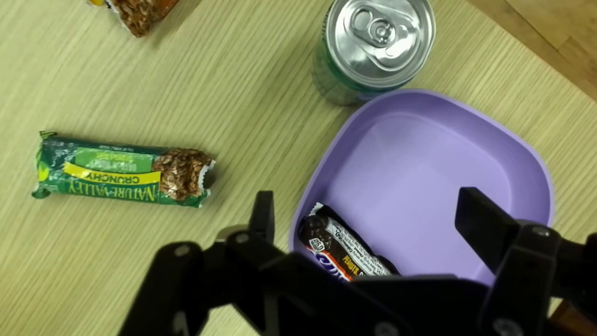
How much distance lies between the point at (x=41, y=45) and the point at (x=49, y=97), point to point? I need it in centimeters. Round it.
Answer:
4
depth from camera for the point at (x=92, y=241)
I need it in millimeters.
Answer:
270
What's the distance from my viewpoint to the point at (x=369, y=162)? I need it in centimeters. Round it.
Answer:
28
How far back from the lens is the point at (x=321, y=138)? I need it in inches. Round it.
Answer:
11
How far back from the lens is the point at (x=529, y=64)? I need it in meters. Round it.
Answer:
0.28
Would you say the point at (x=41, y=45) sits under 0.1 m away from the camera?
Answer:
no
